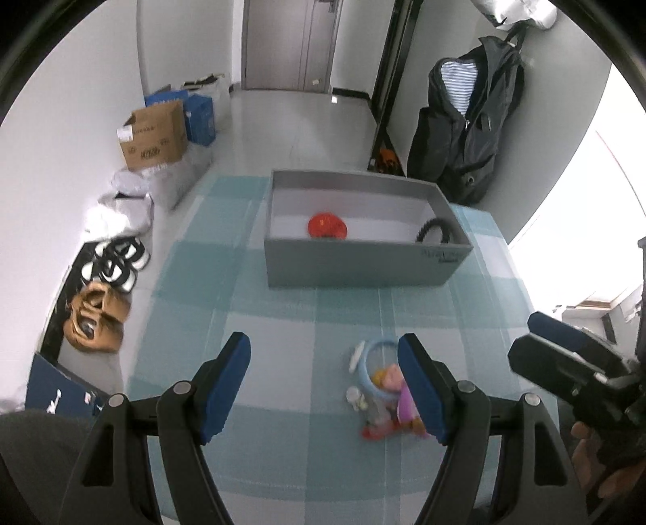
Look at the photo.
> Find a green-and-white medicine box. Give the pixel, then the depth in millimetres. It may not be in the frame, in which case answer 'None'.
None
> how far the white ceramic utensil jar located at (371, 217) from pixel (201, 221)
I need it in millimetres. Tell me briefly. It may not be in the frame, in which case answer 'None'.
None
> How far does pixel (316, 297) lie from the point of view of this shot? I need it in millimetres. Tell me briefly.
About 220 mm.
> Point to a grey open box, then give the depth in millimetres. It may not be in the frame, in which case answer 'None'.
(363, 263), 200 mm
